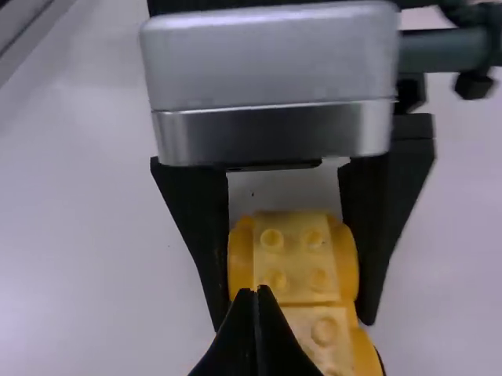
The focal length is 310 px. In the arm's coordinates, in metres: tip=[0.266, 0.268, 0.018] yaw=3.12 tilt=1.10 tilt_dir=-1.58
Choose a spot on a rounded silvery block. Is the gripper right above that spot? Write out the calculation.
Rounded silvery block: pixel (271, 74)
Spot straight below the gripper: (259, 343)
Error right in the picture: about 0.006 m
Error up in the picture: about 0.031 m
Picture right, in the arm's axes = (cos(yaw), sin(yaw)) = (cos(3.12), sin(3.12)) = (-1.000, 0.022)
Picture up, in the arm's axes = (-sin(yaw), cos(yaw)) = (-0.022, -1.000)
Move = error right * picture right + error up * picture up = 0.006 * (-1.000, 0.022) + 0.031 * (-0.022, -1.000) = (-0.007, -0.031) m
New position = tip + move = (0.266, 0.268) + (-0.007, -0.031) = (0.259, 0.237) m
Length of the move = sqrt((-0.007)^2 + (-0.031)^2) = 0.032 m
Lined up (within 0.02 m)? 0.032 >= 0.02, so no
